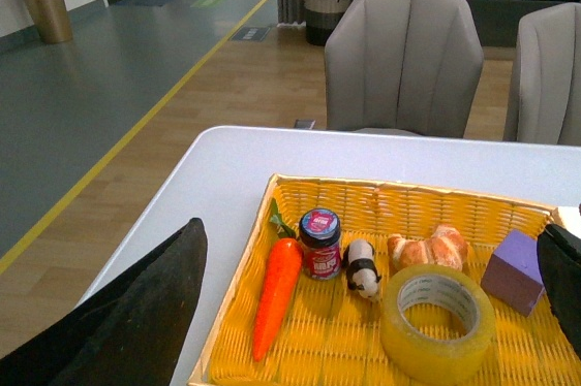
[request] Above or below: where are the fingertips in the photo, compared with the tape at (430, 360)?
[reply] The fingertips appear above the tape at (430, 360) in the photo.
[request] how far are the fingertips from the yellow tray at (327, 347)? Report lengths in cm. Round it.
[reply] Around 37 centimetres, I'd say.
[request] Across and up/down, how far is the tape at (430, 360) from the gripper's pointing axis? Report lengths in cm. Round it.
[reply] You'd move 8 centimetres right and 28 centimetres down.
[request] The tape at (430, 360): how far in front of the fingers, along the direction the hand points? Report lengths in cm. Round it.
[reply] Approximately 15 centimetres.
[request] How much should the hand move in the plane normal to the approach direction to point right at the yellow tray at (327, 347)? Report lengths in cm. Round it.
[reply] You'd move 1 centimetre left and 32 centimetres down.
